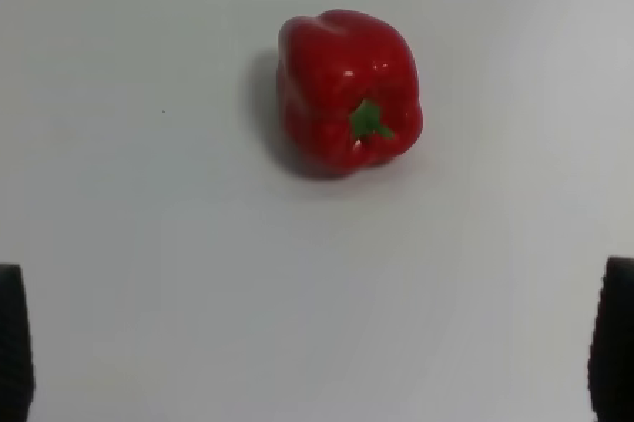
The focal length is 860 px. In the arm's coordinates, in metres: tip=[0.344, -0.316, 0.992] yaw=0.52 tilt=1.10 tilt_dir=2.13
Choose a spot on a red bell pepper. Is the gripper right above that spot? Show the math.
Red bell pepper: pixel (351, 89)
Where the gripper would land: below the picture
Offset right in the picture ≈ 0.007 m
Offset up in the picture ≈ 0.234 m
Picture right, in the arm's axes = (cos(yaw), sin(yaw)) = (cos(0.52), sin(0.52)) = (0.868, 0.497)
Picture up, in the arm's axes = (-sin(yaw), cos(yaw)) = (-0.497, 0.868)
Move = offset right × picture right + offset up × picture up = 0.007 × (0.868, 0.497) + 0.234 × (-0.497, 0.868) = (-0.110, 0.207) m
New position = tip + move = (0.344, -0.316) + (-0.110, 0.207) = (0.234, -0.109) m
Length of the move = √((-0.110)² + 0.207²) = 0.234 m
Lined up (within 0.02 m)? 0.234 ≥ 0.02, so no
